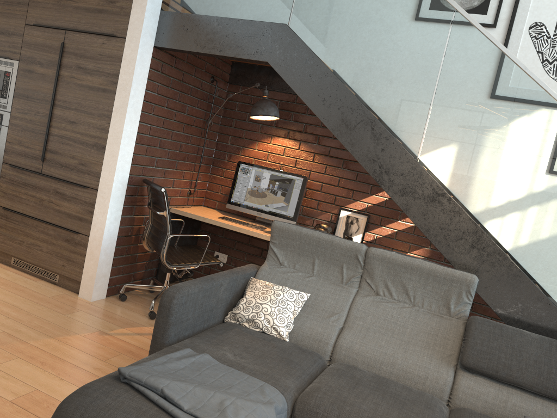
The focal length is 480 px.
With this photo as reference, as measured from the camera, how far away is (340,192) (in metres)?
4.35

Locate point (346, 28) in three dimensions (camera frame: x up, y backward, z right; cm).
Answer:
(118, -314, 44)

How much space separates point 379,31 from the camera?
3058mm

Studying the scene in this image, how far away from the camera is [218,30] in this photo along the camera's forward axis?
3.45 m

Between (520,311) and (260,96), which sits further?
(260,96)

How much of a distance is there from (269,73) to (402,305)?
8.80 feet

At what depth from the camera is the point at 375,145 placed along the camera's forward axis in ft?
9.94

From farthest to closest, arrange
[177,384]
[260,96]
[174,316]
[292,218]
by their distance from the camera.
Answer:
[260,96] > [292,218] > [174,316] > [177,384]

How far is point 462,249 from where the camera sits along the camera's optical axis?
9.33ft

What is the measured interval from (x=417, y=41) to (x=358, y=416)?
219cm

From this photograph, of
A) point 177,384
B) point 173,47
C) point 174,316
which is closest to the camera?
point 177,384

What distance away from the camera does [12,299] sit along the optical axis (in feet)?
11.2

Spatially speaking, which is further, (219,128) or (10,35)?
(219,128)

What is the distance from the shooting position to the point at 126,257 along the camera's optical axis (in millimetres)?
3972

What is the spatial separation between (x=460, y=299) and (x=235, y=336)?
128cm

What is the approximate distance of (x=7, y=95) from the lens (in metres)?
4.02

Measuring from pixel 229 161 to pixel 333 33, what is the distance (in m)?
1.95

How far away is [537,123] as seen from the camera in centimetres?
273

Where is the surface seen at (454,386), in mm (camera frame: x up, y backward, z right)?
(-909, -2477, 904)

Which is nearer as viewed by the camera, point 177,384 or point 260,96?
point 177,384

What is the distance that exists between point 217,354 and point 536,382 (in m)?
1.56

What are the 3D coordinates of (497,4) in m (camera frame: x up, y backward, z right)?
(1.63, -3.84, 1.75)

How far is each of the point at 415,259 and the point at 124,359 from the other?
1.84 m
